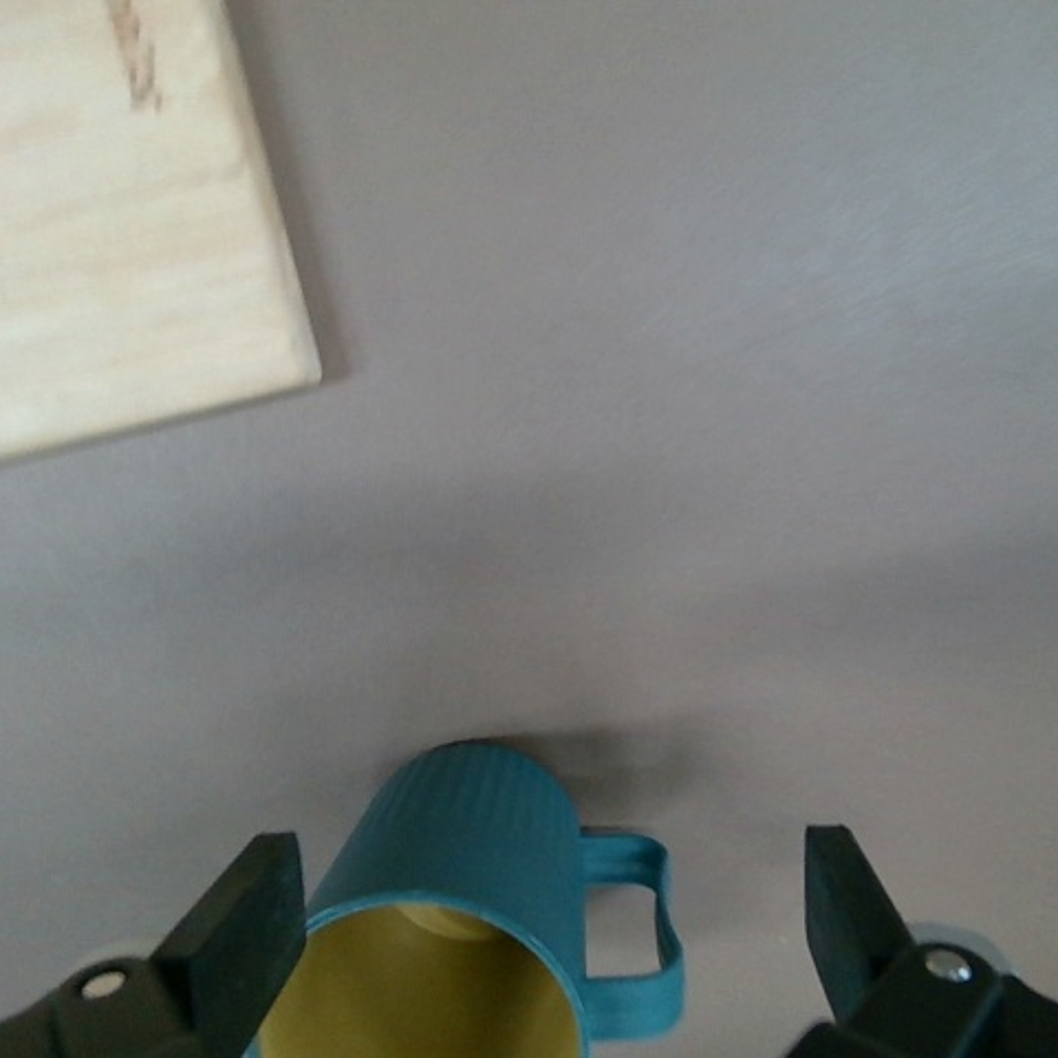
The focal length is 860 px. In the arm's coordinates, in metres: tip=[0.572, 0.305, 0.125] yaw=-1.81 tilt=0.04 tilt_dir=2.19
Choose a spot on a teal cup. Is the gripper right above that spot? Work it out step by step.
Teal cup: at (481, 904)
Spot straight below the gripper: (586, 656)
Error right in the picture ≈ -0.021 m
Error up in the picture ≈ -0.035 m
Picture right, in the arm's axes = (cos(yaw), sin(yaw)) = (cos(-1.81), sin(-1.81)) = (-0.237, -0.972)
Picture up, in the arm's axes = (-sin(yaw), cos(yaw)) = (0.972, -0.237)
Move = error right × picture right + error up × picture up = -0.021 × (-0.237, -0.972) + (-0.035) × (0.972, -0.237) = (-0.029, 0.029) m
Target = tip + move = (0.572, 0.305) + (-0.029, 0.029) = (0.543, 0.334) m
Distance to move = √((-0.029)² + 0.029²) = 0.041 m
Lined up (within 0.02 m)? 0.041 ≥ 0.02, so no
